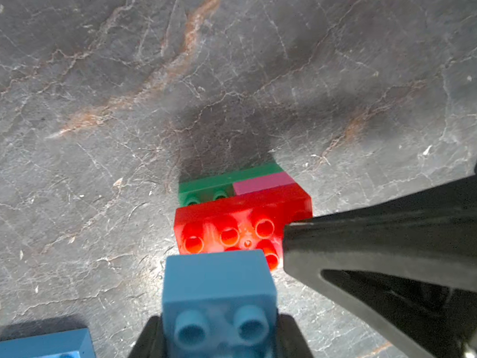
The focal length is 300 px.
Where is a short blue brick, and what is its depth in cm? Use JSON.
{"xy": [218, 297], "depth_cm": 8.1}
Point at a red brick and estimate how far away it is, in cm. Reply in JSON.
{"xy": [228, 224], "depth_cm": 13.5}
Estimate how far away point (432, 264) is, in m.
0.09
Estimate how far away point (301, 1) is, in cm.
16.7
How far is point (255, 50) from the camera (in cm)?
17.1
